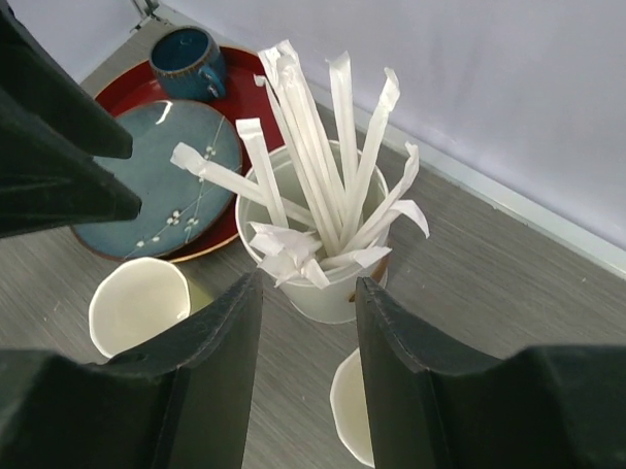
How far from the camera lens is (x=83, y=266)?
459mm

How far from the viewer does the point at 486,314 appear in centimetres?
37.3

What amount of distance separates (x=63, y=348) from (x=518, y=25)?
20.21 inches

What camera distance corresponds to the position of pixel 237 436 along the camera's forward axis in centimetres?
10.3

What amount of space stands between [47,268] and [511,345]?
0.501 meters

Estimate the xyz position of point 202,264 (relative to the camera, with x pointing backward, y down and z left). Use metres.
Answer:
(-0.437, 0.032, 0.119)

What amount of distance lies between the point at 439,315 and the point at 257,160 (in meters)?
0.238

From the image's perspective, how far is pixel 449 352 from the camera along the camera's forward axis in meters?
0.077

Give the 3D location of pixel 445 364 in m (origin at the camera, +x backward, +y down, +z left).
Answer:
(-0.069, 0.022, -0.023)

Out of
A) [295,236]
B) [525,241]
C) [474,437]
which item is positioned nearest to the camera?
[474,437]

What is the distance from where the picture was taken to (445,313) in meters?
0.379

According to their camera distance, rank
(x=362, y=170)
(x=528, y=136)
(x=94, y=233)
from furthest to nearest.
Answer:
(x=94, y=233) → (x=528, y=136) → (x=362, y=170)

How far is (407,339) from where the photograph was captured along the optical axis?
86 mm

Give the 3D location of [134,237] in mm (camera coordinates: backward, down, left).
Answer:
(-438, 3, 194)

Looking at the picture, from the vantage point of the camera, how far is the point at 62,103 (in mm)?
206

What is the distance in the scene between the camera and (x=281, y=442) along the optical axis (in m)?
0.357

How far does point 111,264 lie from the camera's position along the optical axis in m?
0.454

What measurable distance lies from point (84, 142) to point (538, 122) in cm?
35.0

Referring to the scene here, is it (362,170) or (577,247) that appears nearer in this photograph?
(362,170)

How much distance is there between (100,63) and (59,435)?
67.8 centimetres

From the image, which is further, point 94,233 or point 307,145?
point 94,233

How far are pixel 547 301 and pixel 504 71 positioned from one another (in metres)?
0.208

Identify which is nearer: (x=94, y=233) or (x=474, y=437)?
(x=474, y=437)
